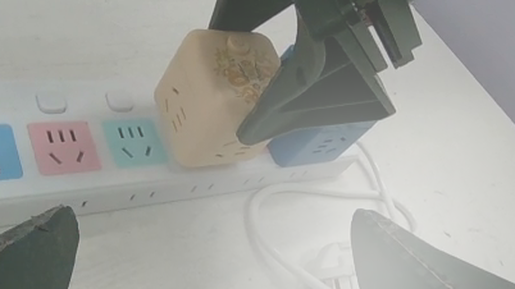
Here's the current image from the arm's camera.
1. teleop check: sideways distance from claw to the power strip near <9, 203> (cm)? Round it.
10cm to the left, more or less.
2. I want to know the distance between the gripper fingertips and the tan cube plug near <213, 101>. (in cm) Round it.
11cm, roughly.
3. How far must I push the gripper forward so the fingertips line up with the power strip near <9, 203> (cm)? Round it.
That'd be 6cm.
